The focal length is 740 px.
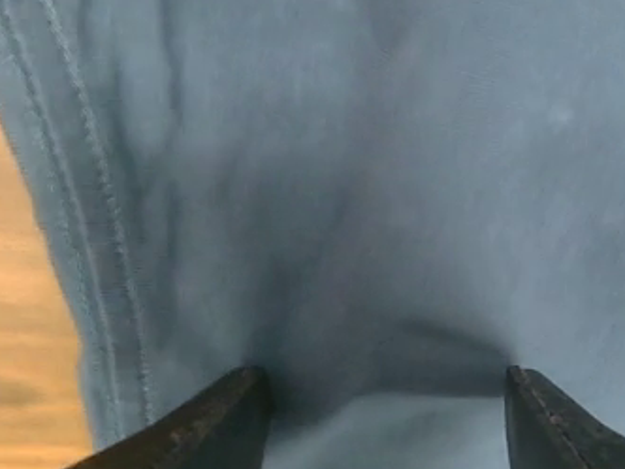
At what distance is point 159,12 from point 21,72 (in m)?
0.024

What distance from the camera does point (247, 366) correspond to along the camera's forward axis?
0.148 m

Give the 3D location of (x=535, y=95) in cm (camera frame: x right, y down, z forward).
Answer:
(3.9, -2.4, 12.6)

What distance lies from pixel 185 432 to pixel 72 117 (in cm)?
5.6

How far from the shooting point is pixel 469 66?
124 mm

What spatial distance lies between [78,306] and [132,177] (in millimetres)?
28

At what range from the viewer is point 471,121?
0.419ft

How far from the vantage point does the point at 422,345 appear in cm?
14.6

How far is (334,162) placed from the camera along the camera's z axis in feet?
0.430

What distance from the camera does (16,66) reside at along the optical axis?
125 mm

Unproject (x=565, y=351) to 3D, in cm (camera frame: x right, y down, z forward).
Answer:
(5.3, 2.4, 14.8)

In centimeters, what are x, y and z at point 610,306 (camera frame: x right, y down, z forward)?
(6.1, 1.4, 14.4)

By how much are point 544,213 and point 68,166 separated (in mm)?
84

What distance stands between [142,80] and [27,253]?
4.0cm

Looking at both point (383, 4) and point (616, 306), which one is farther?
point (616, 306)

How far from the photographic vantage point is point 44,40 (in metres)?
0.124

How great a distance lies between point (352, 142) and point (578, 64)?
41mm

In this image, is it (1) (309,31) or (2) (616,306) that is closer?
(1) (309,31)

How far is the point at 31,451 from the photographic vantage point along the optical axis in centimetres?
16.0

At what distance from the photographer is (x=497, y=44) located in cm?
12.2
